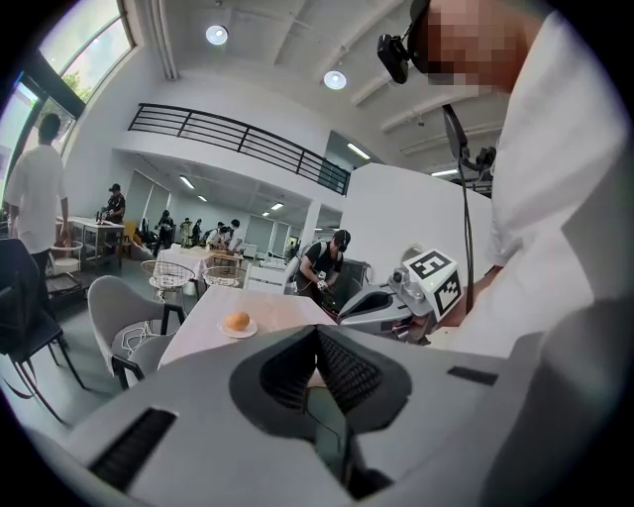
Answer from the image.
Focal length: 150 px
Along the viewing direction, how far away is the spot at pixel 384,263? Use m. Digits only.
2.76

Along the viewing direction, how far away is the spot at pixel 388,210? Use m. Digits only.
2.93

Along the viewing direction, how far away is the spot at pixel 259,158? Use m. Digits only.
2.96

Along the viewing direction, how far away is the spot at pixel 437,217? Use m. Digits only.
2.12

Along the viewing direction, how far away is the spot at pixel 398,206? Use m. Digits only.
2.75

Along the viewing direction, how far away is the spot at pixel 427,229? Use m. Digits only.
2.23

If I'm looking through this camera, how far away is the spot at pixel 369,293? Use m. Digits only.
0.24

